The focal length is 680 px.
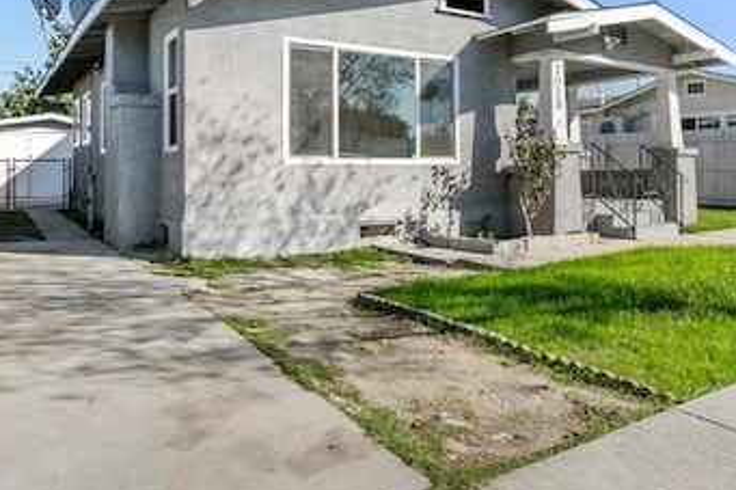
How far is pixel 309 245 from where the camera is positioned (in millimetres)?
10269

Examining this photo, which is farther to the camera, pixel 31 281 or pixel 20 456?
pixel 31 281

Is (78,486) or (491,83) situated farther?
(491,83)

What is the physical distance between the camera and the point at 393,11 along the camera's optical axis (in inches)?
415

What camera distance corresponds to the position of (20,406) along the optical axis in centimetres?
439

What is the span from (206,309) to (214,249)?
2857 mm

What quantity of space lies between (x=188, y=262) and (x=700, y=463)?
7.42 metres

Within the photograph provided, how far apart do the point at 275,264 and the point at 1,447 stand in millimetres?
5851

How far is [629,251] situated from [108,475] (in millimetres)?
7996

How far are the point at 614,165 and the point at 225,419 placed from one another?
11450mm

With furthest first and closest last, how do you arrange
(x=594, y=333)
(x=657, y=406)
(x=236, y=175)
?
(x=236, y=175) → (x=594, y=333) → (x=657, y=406)

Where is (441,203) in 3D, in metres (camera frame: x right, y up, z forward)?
(1.25, 0.71, 11.36)

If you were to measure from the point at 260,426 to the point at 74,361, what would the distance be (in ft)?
6.71

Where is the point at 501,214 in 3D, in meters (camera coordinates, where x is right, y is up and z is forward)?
(2.43, 0.56, 12.07)

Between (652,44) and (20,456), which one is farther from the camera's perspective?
(652,44)

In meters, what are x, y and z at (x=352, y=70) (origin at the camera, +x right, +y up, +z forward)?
(-0.22, 2.72, 10.34)

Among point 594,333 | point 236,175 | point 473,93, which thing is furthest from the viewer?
point 473,93

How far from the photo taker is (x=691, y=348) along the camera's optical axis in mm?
4991

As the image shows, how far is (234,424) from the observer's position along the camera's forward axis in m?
4.02

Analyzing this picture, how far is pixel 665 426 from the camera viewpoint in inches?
148

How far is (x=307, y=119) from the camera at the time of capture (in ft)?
33.0

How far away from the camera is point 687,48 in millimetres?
12598

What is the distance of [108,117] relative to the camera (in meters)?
11.5
